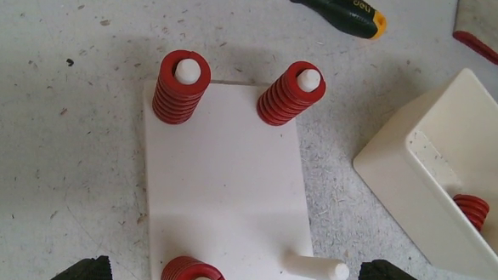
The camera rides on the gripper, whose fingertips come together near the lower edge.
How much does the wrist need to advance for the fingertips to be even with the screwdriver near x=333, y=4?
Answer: 11 in
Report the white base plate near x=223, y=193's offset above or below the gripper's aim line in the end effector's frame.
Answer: down 2 in
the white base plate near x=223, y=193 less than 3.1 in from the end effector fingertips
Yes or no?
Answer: no
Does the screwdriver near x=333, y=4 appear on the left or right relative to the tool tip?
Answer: right
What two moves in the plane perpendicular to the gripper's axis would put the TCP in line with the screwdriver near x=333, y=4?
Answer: right 3 in, then up 3 in
